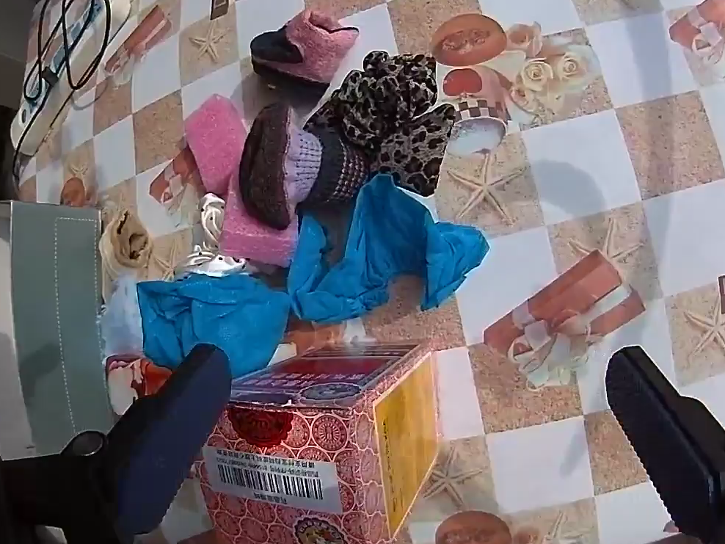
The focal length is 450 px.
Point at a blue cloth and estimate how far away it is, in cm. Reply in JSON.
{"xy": [393, 237], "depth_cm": 26.6}
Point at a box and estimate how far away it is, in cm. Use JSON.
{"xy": [320, 453], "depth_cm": 14.3}
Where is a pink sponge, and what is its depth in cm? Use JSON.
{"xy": [213, 131], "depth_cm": 31.9}
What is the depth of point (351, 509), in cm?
13.8
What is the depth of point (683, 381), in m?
0.25
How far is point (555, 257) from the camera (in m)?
0.28
